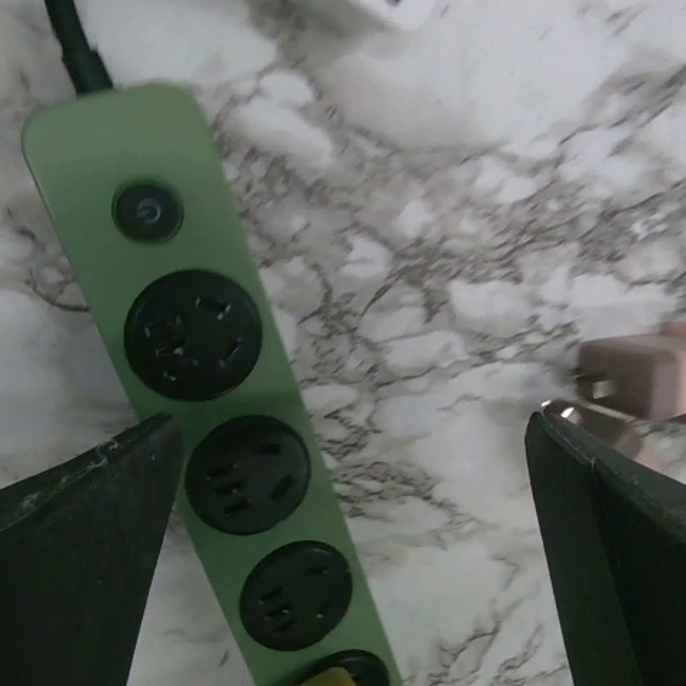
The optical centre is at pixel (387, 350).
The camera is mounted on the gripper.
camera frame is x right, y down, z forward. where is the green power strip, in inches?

[-2.7, -1.9, 6.2]

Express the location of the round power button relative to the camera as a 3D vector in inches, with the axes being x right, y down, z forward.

[-2.4, -1.4, 6.3]

